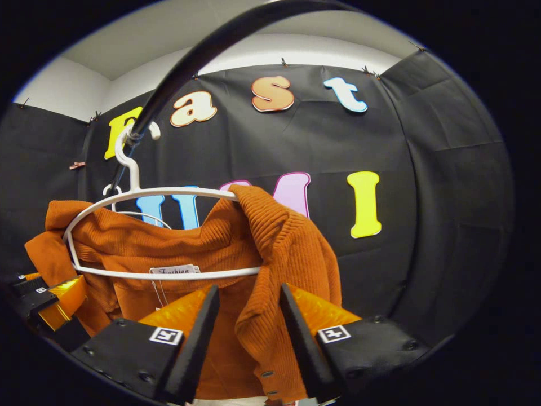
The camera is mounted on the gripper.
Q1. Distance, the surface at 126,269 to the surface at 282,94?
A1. 91.8 cm.

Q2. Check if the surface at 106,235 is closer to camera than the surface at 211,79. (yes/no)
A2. Yes.

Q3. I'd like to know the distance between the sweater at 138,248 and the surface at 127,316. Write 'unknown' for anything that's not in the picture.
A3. 11.6 cm.

